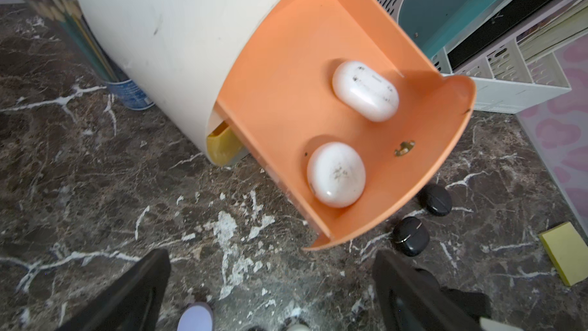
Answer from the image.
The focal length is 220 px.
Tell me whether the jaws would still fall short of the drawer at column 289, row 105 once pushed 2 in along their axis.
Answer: yes
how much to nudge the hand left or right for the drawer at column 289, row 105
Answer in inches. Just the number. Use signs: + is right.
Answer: 0.7
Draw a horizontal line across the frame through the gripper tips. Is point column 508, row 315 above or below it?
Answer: below
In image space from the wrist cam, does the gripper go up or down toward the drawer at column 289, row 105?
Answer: up
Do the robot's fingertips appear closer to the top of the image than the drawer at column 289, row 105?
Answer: no
